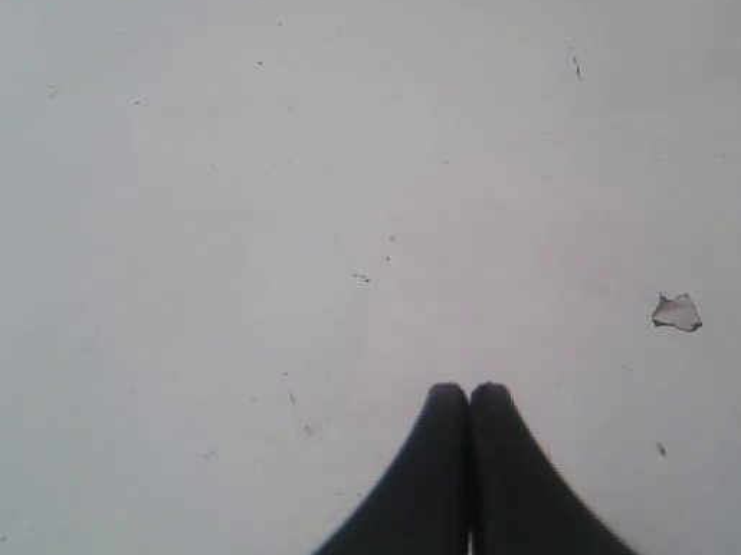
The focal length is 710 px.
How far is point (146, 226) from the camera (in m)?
0.353
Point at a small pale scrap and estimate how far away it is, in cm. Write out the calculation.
Location: (676, 314)
Edge pixels: (653, 312), (697, 312)
Size in the image = 697 - 653 = 44 px
Physical size ≈ 1.9 cm
Distance from the camera = focal length · physical size / size in the image = 710 · 1.9 / 44 = 30.7 cm
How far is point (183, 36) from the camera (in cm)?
50.0
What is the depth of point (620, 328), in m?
0.306
